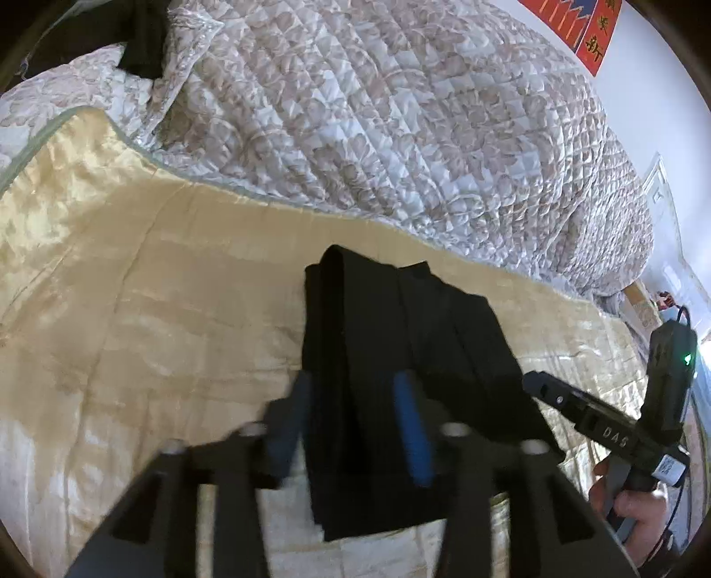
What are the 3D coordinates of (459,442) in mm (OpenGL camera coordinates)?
(33, -42, -71)

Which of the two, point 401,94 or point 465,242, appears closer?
point 401,94

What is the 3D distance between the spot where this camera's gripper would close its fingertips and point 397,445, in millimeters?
55

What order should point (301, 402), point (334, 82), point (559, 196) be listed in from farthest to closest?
1. point (559, 196)
2. point (334, 82)
3. point (301, 402)

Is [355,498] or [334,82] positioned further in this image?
[334,82]

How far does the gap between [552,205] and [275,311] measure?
1.857ft

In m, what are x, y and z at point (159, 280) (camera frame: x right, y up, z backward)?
(-0.147, 0.018, -0.171)

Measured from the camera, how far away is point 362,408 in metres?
0.146

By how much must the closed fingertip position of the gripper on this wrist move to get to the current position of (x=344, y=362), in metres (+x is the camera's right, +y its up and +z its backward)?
(-0.004, -0.001, -0.034)

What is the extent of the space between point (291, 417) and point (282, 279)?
162 mm

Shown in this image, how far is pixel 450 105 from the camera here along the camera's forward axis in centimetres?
32.8

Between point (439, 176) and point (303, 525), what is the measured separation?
47.1 centimetres

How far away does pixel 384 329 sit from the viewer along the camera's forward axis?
192 millimetres

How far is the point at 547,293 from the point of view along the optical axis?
1.377 ft

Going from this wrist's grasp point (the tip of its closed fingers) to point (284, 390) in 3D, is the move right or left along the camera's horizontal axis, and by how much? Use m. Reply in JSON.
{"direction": "left", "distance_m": 0.045}

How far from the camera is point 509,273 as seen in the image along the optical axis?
0.403 meters

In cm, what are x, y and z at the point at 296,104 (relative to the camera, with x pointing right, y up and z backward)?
(-7.7, 27.9, -30.1)

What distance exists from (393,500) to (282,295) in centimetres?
17.3

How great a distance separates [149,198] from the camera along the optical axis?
0.206m

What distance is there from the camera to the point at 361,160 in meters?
0.367

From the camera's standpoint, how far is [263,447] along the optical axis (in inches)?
2.77

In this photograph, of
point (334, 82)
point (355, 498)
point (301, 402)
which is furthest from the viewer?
point (334, 82)

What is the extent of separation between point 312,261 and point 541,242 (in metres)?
0.549

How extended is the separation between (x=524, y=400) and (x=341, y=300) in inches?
7.31

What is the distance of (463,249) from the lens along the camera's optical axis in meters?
0.472

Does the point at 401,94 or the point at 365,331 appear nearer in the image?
the point at 365,331

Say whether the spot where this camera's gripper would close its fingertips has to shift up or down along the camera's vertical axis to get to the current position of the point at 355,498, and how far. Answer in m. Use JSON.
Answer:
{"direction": "down", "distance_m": 0.069}
